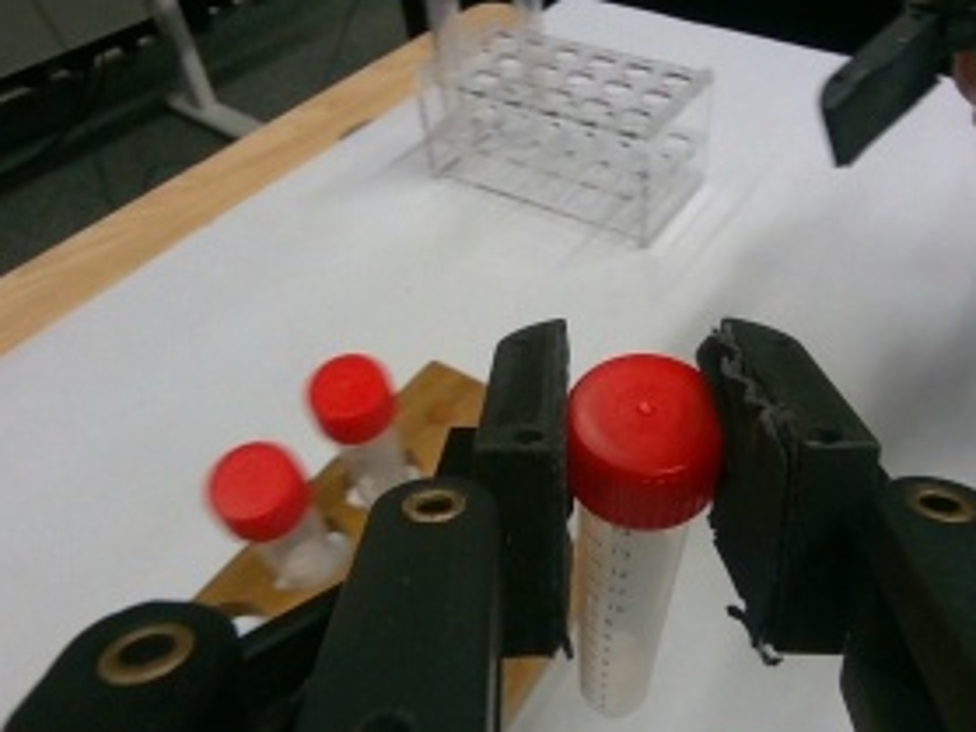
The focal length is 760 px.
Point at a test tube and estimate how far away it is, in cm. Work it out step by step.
Pixel: (257, 485)
Edges: (245, 538), (306, 497)
Size in pixels = sqrt((306 - 245)^2 + (538 - 497)^2) = 73 px
True size: about 1.5 cm
Distance from the camera = focal length * true size / size in pixels = 760 * 1.5 / 73 = 15.6 cm
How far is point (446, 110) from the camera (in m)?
0.454
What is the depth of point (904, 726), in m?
0.064
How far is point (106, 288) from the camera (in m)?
0.452
